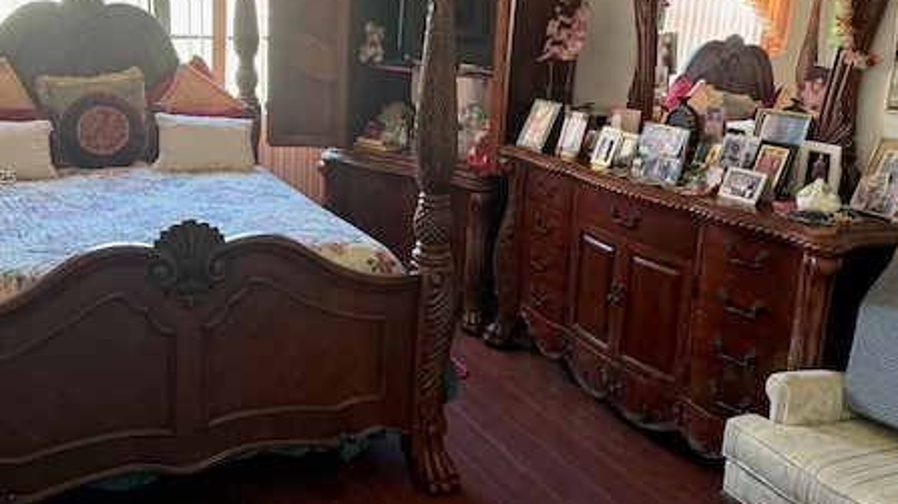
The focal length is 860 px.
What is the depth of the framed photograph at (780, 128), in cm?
299.6
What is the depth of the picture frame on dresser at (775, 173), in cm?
292.0
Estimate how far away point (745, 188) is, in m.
2.908
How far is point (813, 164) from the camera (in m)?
2.871
